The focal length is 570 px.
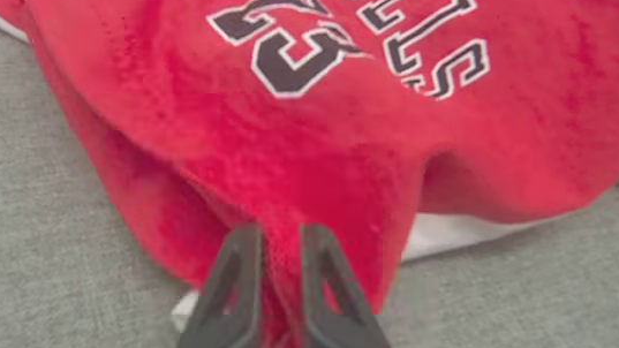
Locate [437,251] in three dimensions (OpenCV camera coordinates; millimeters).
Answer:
(30, 19, 136)

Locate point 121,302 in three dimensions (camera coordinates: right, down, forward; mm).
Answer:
(-40, 27, 116)

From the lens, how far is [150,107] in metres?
0.128

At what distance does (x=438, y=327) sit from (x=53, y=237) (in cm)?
8.9

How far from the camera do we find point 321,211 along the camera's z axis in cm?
11.8

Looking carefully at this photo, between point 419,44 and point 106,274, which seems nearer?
point 106,274

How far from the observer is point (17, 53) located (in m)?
0.157

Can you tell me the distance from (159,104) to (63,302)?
0.159 ft

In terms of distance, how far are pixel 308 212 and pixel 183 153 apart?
0.030 m

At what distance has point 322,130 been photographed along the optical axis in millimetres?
120

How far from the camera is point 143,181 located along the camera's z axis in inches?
5.04

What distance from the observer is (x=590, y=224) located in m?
0.158

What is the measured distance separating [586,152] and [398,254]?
5.7 cm

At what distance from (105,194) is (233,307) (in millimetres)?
63

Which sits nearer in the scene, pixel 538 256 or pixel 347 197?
pixel 347 197

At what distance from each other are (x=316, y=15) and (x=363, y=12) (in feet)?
0.045

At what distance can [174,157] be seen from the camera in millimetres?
121

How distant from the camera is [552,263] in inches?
5.76

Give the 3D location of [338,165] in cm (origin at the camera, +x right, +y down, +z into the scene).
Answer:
(0.6, -0.2, 11.8)

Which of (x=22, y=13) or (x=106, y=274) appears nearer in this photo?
(x=106, y=274)

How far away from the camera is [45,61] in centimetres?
14.3
